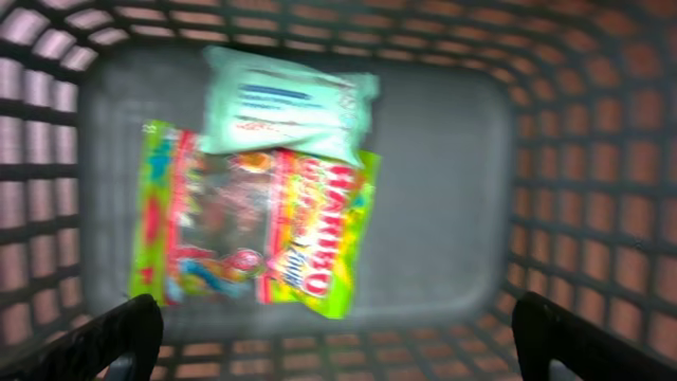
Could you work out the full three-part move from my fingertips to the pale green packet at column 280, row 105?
4.1 cm left, 2.0 cm up, 17.5 cm forward
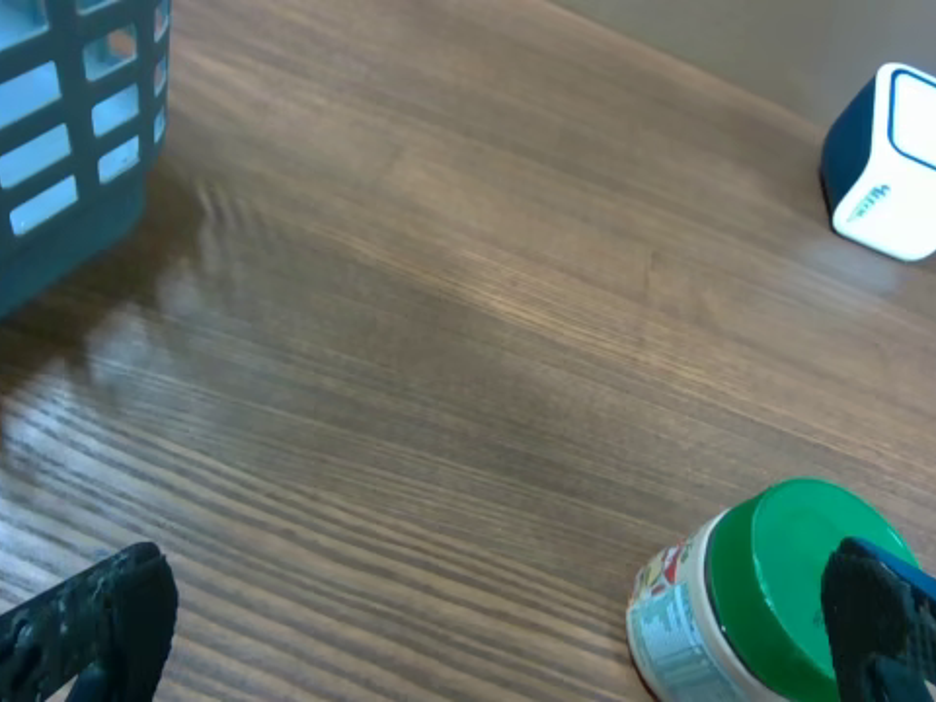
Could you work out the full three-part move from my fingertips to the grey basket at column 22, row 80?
13.3 cm left, 6.3 cm up, 11.9 cm forward
